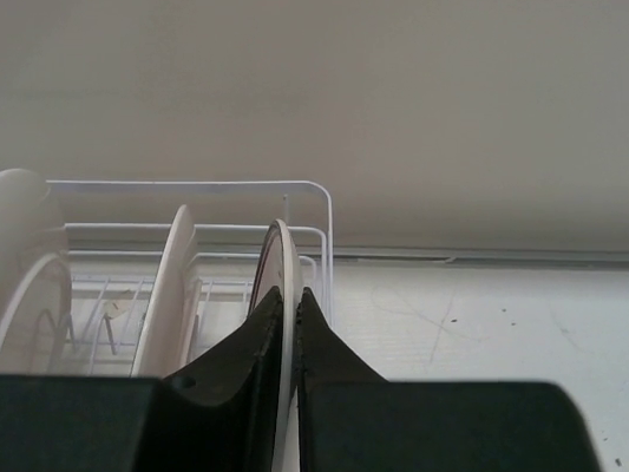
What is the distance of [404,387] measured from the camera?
3.4 centimetres

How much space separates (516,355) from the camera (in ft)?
1.203

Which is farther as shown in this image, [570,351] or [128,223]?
[128,223]

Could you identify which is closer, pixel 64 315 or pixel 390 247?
pixel 64 315

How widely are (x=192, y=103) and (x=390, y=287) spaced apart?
0.737 feet

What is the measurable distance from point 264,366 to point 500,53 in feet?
0.981

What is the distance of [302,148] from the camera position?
371 millimetres

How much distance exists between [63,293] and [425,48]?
0.284m

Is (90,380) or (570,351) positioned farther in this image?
(570,351)

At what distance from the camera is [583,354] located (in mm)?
367

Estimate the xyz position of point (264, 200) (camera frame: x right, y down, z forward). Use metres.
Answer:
(-0.045, -0.032, 0.419)

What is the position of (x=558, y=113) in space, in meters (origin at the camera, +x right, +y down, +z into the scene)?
(0.181, -0.090, 0.345)

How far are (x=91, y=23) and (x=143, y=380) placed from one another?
33.4 centimetres

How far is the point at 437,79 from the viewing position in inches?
12.90

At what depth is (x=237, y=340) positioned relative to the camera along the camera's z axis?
99mm

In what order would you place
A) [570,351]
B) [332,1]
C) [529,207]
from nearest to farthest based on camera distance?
1. [332,1]
2. [570,351]
3. [529,207]

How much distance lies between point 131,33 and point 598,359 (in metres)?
0.423

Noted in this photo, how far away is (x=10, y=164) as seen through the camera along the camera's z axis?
38.6cm

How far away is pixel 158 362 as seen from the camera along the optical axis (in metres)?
0.217

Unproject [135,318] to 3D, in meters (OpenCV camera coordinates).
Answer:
(-0.153, 0.070, 0.389)

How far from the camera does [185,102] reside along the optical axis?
0.343 meters

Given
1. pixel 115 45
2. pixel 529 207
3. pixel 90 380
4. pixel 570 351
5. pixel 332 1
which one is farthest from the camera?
pixel 529 207

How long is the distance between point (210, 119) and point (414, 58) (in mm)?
155
